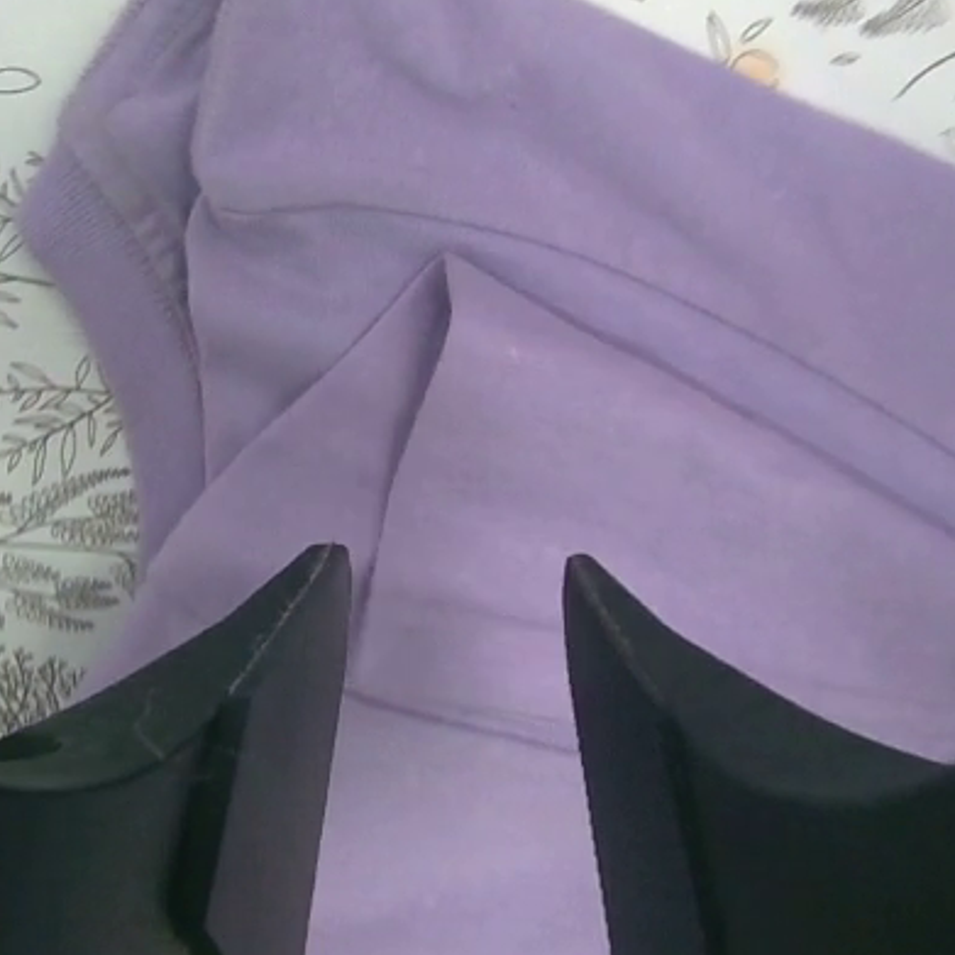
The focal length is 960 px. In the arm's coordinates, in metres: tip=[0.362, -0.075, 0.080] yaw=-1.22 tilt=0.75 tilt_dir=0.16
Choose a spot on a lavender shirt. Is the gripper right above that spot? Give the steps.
Lavender shirt: pixel (457, 284)
Going straight down, the gripper lands at: (411, 514)
Offset right in the picture ~ 0.010 m
Offset up in the picture ~ 0.045 m
Picture right, in the arm's axes = (cos(yaw), sin(yaw)) = (cos(-1.22), sin(-1.22)) = (0.344, -0.939)
Picture up, in the arm's axes = (-sin(yaw), cos(yaw)) = (0.939, 0.344)
Move = offset right * picture right + offset up * picture up = 0.010 * (0.344, -0.939) + 0.045 * (0.939, 0.344) = (0.046, 0.006) m
New position = tip + move = (0.362, -0.075) + (0.046, 0.006) = (0.408, -0.069) m
Distance to move = sqrt(0.046**2 + 0.006**2) = 0.046 m
Lined up (within 0.02 m)? 0.046 >= 0.02, so no
